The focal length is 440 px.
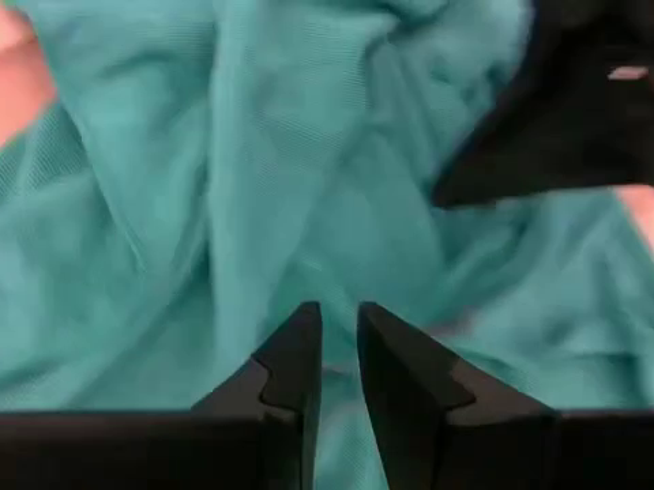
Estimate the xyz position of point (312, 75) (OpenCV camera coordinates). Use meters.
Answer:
(-0.007, -0.079, 0.207)

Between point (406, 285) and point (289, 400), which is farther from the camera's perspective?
point (406, 285)

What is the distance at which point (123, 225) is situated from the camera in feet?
0.572

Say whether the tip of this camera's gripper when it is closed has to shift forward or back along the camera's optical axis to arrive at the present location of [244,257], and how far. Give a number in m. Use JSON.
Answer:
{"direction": "forward", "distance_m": 0.071}

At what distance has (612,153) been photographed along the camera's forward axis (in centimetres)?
15.3

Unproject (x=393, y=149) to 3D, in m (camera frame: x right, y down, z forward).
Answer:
(0.032, -0.046, 0.216)

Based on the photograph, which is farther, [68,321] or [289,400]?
[68,321]

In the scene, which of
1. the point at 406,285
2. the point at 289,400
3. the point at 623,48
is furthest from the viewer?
the point at 406,285

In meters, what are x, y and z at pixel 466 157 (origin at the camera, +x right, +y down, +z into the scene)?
(0.055, -0.035, 0.178)

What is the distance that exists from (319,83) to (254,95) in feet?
0.107

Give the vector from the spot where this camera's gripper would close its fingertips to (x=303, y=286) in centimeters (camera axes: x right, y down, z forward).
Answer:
(-1.5, -0.2, 8.3)

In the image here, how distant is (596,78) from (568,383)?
0.496ft

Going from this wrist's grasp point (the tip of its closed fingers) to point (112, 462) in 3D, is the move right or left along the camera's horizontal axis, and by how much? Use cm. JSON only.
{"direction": "left", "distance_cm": 2.2}

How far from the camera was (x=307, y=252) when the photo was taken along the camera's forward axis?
0.197 m

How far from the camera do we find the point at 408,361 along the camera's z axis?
7.4 centimetres

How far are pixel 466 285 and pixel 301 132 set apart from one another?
0.350ft

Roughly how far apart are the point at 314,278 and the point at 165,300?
0.207ft

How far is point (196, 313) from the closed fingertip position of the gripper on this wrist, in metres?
0.095

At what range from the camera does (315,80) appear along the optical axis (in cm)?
20.7

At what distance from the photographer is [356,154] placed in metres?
0.212

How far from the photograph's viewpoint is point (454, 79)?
226mm

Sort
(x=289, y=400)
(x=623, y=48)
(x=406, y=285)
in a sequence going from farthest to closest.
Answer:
(x=406, y=285), (x=623, y=48), (x=289, y=400)

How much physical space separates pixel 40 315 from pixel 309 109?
14.3cm

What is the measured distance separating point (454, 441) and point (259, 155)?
0.156m

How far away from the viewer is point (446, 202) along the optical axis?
186 mm

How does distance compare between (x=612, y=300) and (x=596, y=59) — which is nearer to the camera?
(x=596, y=59)

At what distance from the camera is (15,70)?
0.184 m
